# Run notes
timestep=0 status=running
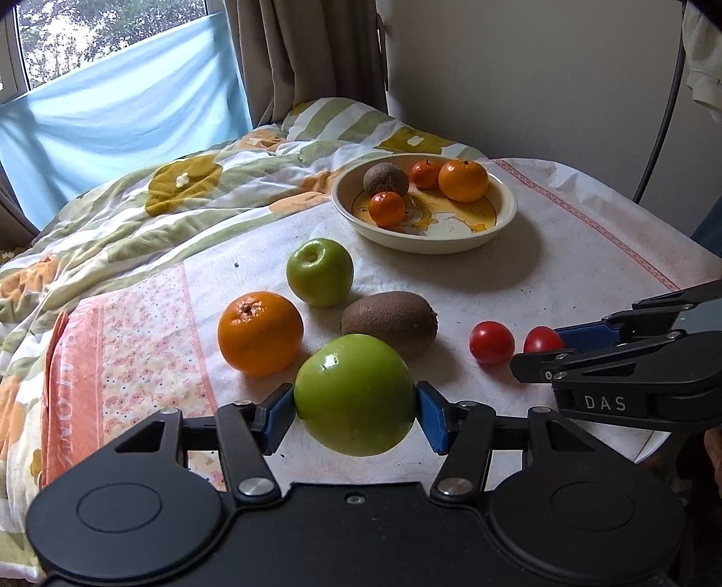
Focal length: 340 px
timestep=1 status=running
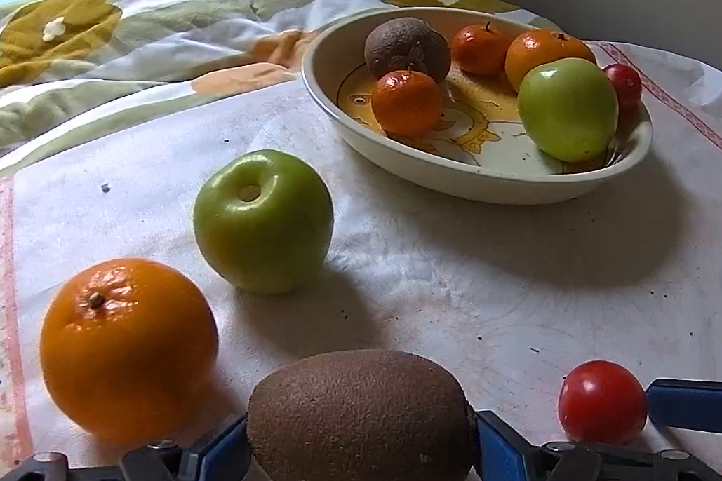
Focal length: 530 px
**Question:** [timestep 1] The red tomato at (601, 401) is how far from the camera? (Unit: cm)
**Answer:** about 15.9 cm

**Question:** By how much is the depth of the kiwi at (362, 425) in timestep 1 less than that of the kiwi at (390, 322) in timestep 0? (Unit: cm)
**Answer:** 9.4 cm

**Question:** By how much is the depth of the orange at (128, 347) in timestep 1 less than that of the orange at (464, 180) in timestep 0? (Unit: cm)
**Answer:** 19.4 cm

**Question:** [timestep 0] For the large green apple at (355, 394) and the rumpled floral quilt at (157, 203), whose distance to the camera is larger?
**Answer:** the rumpled floral quilt

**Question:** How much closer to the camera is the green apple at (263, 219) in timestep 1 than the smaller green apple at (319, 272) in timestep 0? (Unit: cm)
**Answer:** 7.1 cm

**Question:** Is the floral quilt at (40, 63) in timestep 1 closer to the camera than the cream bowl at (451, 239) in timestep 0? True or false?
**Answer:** false

